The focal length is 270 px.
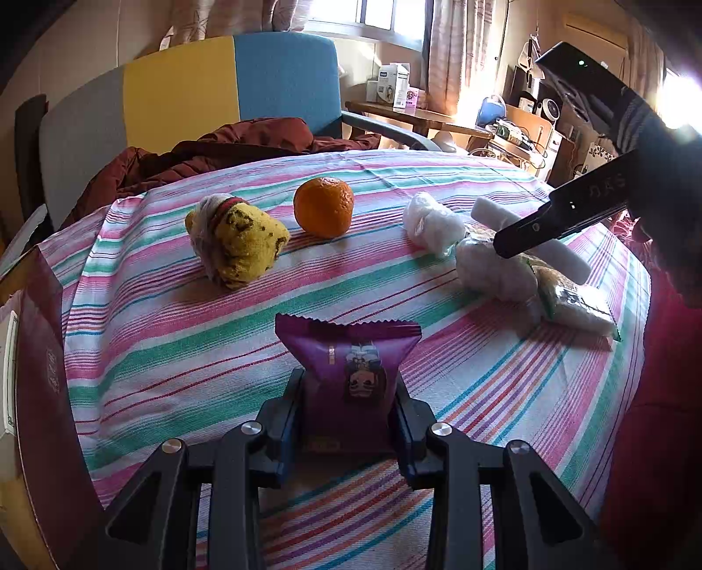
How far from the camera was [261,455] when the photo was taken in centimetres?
6.8

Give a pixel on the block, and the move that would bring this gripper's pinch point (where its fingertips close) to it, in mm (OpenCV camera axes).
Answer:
(566, 262), offset (148, -63, 3)

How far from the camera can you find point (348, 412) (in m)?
0.087

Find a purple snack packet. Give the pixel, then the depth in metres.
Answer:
(349, 377), 0.088 metres

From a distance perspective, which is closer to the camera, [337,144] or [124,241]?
[124,241]

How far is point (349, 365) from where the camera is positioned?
3.54 inches

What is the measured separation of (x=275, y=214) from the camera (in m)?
0.229

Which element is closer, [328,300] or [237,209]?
[237,209]

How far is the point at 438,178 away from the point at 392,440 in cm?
37.1

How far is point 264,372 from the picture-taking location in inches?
4.92

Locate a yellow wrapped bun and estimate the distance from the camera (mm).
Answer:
[236,244], 140 mm

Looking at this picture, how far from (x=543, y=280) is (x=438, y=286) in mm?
89

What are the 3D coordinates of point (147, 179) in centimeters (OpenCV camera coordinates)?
(-34.3, -22.0, 33.7)

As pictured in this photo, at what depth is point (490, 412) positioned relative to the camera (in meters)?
0.116

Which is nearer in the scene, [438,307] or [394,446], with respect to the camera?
[394,446]

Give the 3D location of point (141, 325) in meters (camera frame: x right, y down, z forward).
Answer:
(-0.127, 0.012, 0.133)

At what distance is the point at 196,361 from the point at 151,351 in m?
0.032

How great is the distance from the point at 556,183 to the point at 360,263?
8.132 ft

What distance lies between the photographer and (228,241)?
0.140 metres

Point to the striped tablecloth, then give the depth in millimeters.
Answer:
(175, 333), 133 millimeters

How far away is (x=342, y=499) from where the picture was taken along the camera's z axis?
0.284ft
